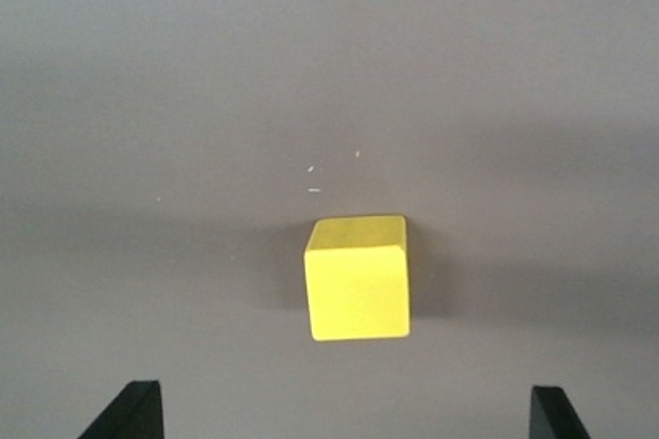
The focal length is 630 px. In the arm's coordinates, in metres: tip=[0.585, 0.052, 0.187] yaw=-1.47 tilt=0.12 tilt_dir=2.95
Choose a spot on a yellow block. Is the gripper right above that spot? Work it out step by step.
Yellow block: at (354, 259)
Where the gripper would land: (381, 204)
Error right in the image ≈ -0.011 m
Error up in the image ≈ -0.014 m
Image right, in the arm's axes = (cos(yaw), sin(yaw)) = (cos(-1.47), sin(-1.47)) = (0.101, -0.995)
Image up, in the arm's axes = (-sin(yaw), cos(yaw)) = (0.995, 0.101)
Move = error right × image right + error up × image up = -0.011 × (0.101, -0.995) + (-0.014) × (0.995, 0.101) = (-0.015, 0.010) m
Target = tip + move = (0.585, 0.052) + (-0.015, 0.010) = (0.570, 0.062) m
Distance to move = √((-0.015)² + 0.010²) = 0.018 m
Lined up (within 0.02 m)? 0.018 < 0.02, so yes
